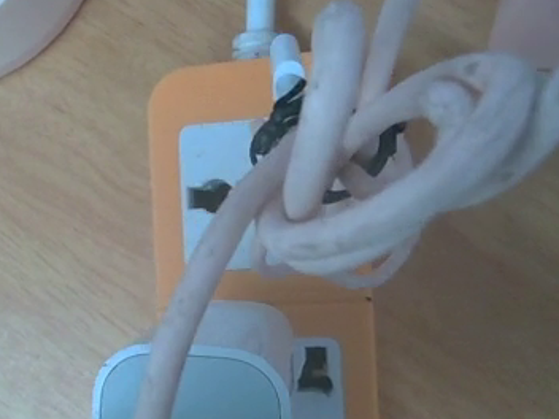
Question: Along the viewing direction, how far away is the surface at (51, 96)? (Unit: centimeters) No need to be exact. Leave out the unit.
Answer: 18

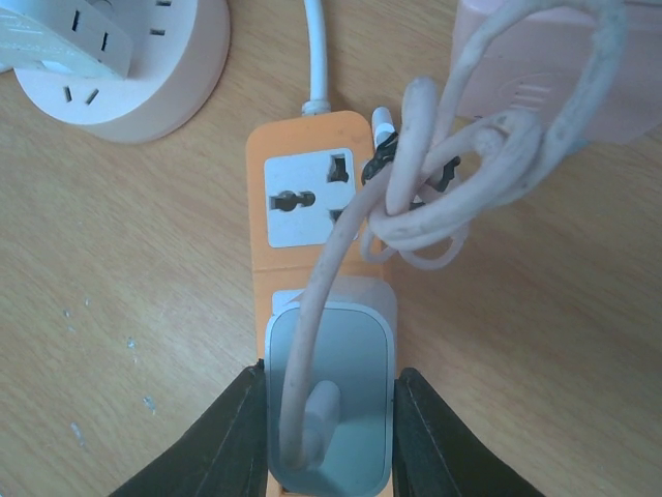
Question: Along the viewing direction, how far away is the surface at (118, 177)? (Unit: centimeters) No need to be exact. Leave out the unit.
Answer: 20

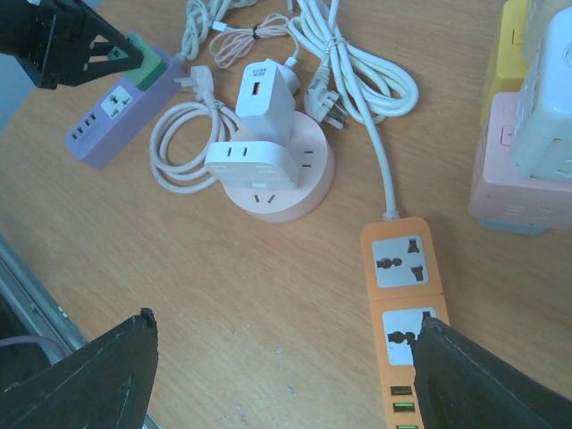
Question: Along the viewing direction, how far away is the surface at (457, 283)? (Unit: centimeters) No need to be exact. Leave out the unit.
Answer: 25

